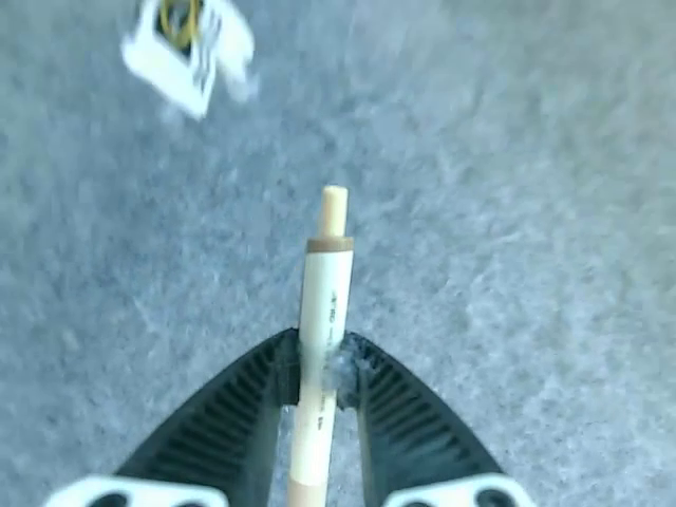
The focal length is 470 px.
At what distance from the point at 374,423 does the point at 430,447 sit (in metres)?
0.01

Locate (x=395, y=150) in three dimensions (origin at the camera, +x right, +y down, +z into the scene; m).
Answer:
(0.019, -0.044, 0.200)

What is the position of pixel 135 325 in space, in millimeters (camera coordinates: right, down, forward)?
(-80, 27, 179)

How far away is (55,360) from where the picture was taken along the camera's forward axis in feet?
0.57

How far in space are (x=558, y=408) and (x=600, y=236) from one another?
78 mm

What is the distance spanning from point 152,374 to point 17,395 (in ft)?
0.15

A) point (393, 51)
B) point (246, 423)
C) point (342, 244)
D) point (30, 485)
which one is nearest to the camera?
point (246, 423)

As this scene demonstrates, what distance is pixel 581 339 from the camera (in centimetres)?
20.8

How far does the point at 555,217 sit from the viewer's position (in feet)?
0.69

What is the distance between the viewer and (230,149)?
18.9 cm

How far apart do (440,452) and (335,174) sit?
13.0 cm

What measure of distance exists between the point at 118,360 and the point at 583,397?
0.19 meters

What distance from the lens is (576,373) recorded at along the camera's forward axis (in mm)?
206

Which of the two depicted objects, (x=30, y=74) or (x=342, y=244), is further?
(x=30, y=74)

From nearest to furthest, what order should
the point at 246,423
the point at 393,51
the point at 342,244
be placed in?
the point at 246,423
the point at 342,244
the point at 393,51

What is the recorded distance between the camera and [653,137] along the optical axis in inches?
8.69

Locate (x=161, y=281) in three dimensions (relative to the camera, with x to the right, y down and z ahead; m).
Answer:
(-0.072, 0.010, 0.181)

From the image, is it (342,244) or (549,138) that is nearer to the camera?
(342,244)

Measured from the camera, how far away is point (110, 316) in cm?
17.7

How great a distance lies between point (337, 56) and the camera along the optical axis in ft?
0.65

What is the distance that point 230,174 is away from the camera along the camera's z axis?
18.8cm

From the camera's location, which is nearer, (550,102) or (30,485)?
(30,485)

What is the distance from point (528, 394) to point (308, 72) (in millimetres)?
163
